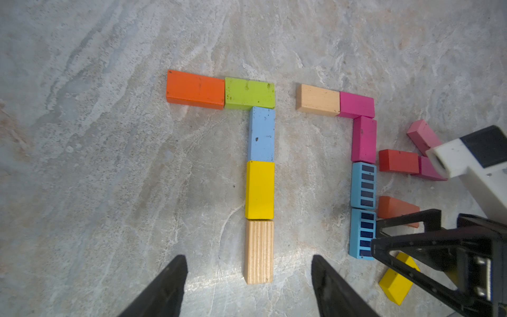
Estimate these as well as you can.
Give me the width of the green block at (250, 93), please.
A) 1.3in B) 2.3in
A
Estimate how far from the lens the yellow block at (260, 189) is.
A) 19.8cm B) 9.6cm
A
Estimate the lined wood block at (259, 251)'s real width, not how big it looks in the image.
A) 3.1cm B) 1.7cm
A
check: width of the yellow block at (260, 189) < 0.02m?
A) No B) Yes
A
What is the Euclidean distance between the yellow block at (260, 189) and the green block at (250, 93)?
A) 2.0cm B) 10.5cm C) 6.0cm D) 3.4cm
B
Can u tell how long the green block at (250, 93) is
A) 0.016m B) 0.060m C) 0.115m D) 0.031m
B
